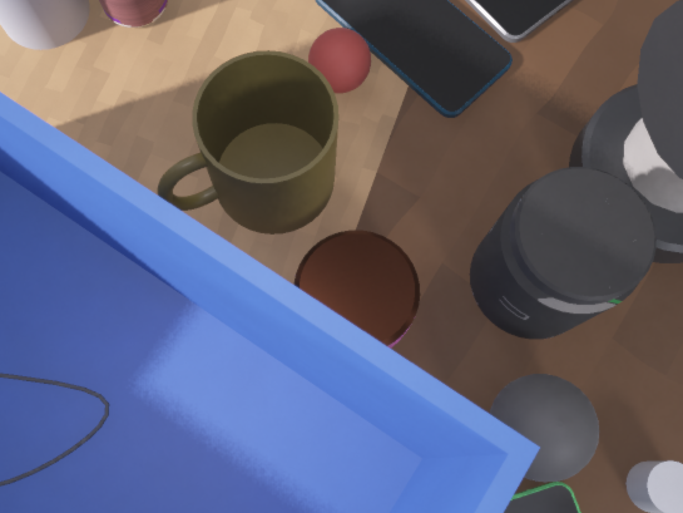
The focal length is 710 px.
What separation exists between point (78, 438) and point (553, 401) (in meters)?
0.307

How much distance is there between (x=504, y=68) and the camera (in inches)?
21.66

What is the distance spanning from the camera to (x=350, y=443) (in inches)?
18.55

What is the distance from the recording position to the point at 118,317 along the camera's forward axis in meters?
0.489

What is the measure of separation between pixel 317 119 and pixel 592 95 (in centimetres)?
22.1

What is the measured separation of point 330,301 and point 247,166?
130 mm

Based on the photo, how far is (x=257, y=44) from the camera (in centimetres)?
55.8

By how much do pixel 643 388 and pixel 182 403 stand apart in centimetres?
31.7

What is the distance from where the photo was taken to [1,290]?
492 millimetres

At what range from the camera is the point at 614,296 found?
0.394m

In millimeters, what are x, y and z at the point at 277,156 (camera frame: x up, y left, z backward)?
(75, 48, -527)

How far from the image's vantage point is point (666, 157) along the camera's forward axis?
0.423 metres

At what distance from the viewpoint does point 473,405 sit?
26.7cm

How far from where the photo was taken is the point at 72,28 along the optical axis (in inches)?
21.43

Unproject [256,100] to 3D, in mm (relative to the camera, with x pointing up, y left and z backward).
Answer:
(110, 60, -499)

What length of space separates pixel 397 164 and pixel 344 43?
9.7cm

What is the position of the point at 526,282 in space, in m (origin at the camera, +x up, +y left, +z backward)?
(-0.015, -0.107, -0.411)

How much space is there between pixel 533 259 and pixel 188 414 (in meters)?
0.247
